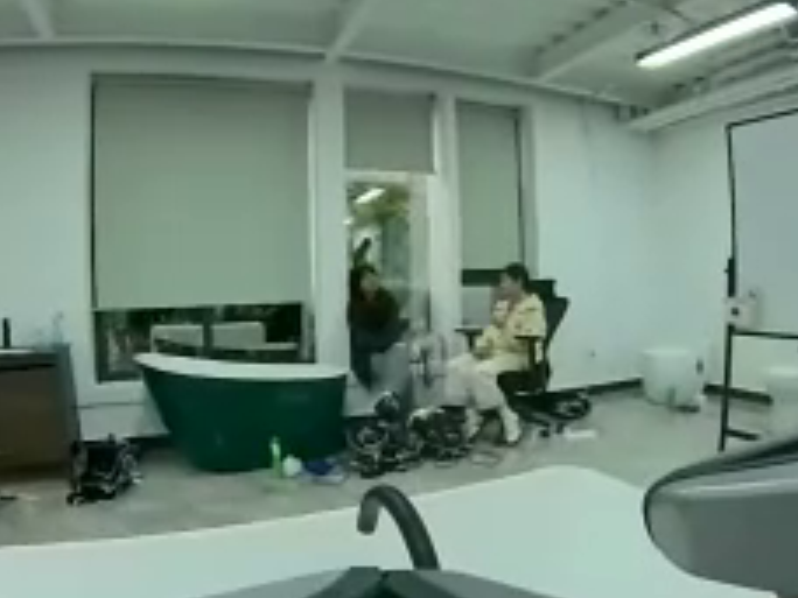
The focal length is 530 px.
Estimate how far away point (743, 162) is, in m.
1.811
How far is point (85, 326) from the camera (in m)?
3.086
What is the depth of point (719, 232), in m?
4.013
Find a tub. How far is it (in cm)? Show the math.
Position in the image: (229, 414)
Opposite edges: (159, 410), (340, 422)
Apparent span = √((340 − 159)² + (422 − 410)²) = 181 px
Physical span ≈ 101.4 cm
Depth = focal length × physical span ÷ apparent span = 530 × 101.4 ÷ 181 = 296.9 cm
